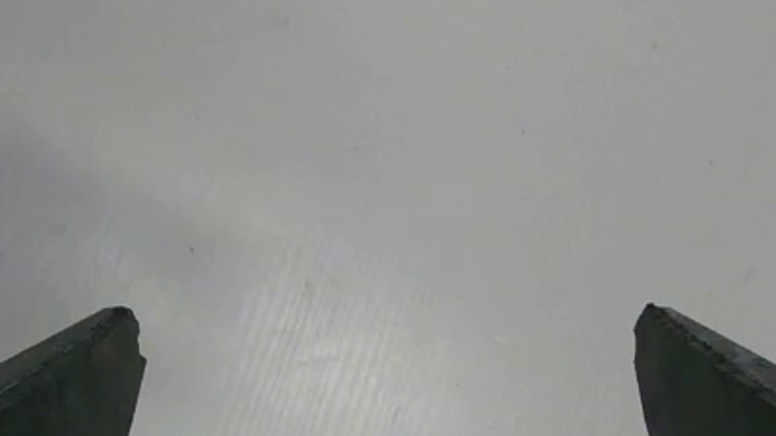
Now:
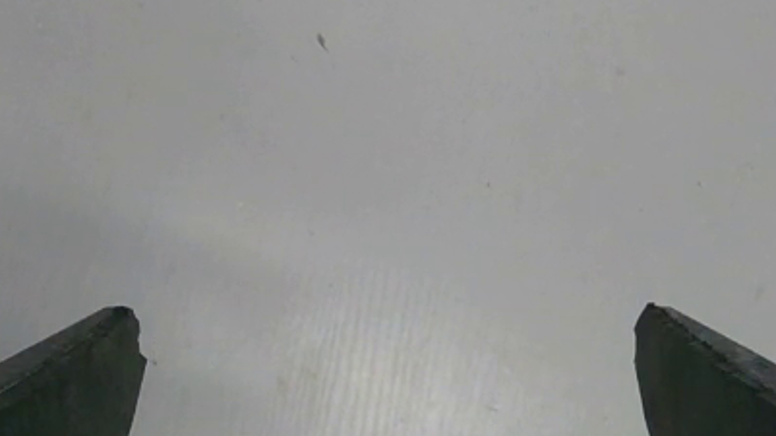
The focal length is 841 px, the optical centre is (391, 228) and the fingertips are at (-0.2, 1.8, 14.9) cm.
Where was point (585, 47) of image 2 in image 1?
[604, 29]
